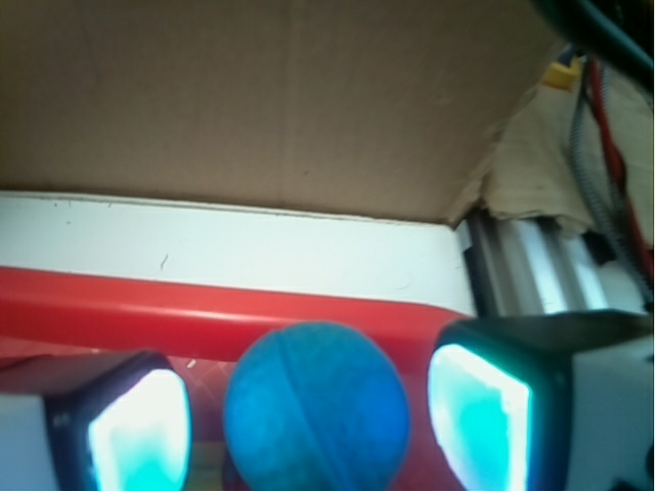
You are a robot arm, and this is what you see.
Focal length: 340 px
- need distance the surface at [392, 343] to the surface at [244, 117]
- 83 millimeters
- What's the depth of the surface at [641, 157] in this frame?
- 155 millimeters
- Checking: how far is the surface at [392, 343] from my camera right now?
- 95 millimeters
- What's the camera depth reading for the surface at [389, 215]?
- 144 millimeters
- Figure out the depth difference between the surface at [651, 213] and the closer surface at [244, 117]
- 30 millimeters
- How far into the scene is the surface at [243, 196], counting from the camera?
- 138 millimeters
